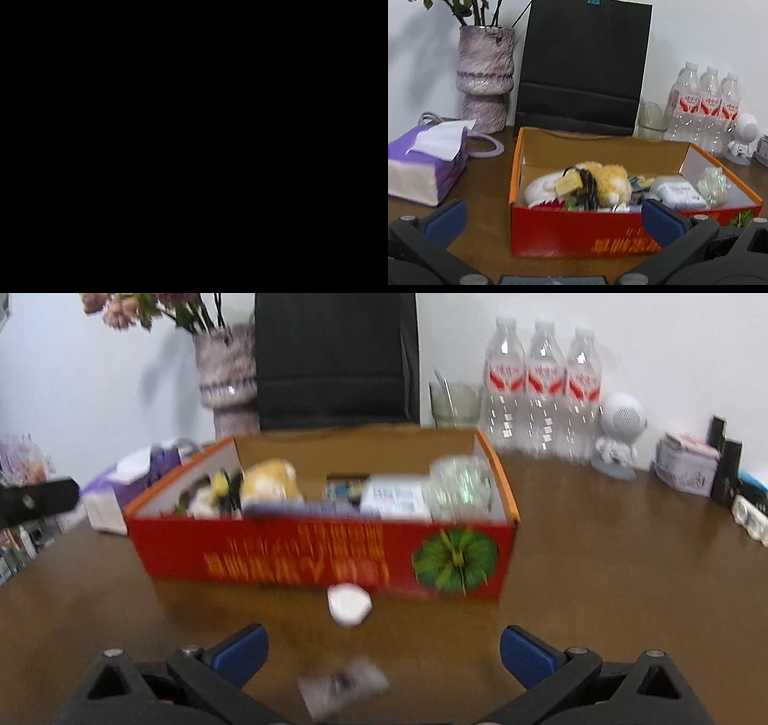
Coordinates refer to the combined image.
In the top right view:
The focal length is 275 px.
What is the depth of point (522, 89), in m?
0.567
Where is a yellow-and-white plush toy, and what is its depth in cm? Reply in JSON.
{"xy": [604, 177], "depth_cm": 32.9}
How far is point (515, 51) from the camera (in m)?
0.636
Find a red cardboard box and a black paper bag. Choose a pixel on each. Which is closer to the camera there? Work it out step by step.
Red cardboard box: pixel (578, 239), depth ~ 26.7 cm
Black paper bag: pixel (582, 63), depth ~ 54.8 cm
Compare the depths: 26.7 < 54.8
Closer: red cardboard box
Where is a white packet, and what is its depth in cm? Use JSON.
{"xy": [681, 194], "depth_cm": 35.3}
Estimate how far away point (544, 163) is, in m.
0.483
